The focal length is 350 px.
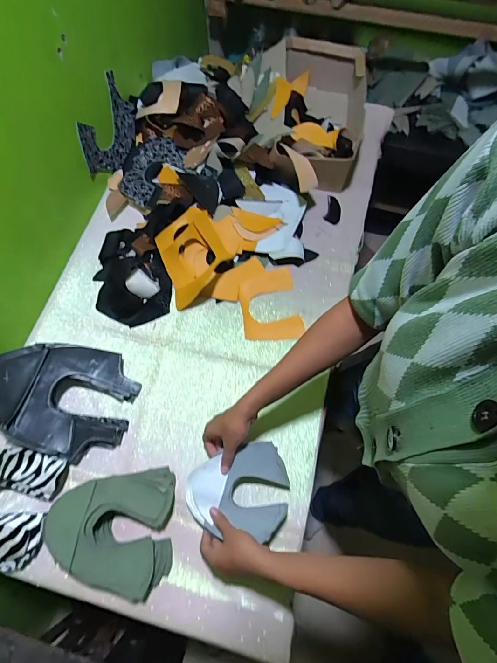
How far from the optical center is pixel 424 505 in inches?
11.15

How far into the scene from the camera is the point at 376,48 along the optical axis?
1.219m

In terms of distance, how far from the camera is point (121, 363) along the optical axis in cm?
66.9

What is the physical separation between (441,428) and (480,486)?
46 mm

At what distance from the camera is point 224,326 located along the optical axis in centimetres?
72.0

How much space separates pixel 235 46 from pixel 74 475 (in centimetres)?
140.9

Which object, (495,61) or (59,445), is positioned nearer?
(59,445)

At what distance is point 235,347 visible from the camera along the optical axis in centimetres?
70.5

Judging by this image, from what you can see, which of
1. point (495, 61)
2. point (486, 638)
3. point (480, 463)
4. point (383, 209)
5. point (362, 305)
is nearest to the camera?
point (480, 463)

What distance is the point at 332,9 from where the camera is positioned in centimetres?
90.0

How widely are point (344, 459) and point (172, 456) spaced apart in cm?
86.3

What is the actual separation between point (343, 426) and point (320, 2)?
1.296 meters

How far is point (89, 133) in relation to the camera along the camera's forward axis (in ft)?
2.398

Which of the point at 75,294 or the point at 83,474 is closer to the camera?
the point at 83,474

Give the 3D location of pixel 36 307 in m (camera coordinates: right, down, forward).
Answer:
(-0.435, -0.050, 0.719)

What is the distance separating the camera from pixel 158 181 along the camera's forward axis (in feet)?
2.673

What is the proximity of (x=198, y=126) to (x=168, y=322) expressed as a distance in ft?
1.504

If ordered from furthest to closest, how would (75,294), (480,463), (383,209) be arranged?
(383,209) → (75,294) → (480,463)

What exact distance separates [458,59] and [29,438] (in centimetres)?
156.3

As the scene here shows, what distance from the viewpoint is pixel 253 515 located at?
0.536 m

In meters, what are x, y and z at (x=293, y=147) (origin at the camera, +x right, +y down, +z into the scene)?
(0.097, -0.398, 0.758)

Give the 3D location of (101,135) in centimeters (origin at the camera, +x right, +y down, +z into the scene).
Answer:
(-32.9, -43.9, 78.6)
